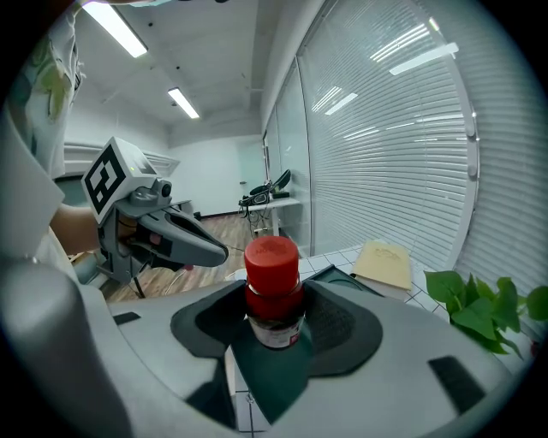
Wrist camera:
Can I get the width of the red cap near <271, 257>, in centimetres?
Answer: 2.9 centimetres.
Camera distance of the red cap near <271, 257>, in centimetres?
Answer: 6.8 centimetres.
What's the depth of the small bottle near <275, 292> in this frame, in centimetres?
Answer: 6.8 centimetres.
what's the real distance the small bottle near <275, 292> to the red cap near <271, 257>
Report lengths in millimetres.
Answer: 22 millimetres.
